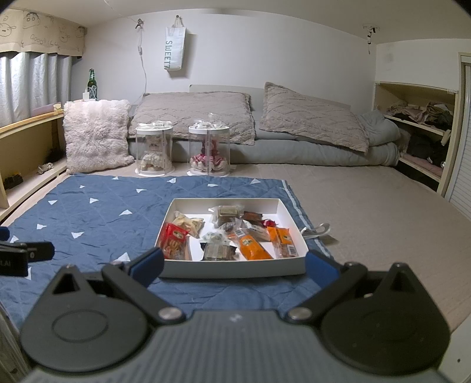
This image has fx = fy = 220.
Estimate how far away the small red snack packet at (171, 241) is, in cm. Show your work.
Real span ≈ 5.5 cm
Endpoints: (161, 240), (185, 243)
Span in the image = sqrt((185 - 161)^2 + (243 - 240)^2) = 24 px
Depth = focal length * real span / span in the image = 220 * 5.5 / 24 = 50.4 cm
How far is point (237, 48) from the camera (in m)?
1.20
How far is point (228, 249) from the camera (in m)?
0.47
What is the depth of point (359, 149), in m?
1.15
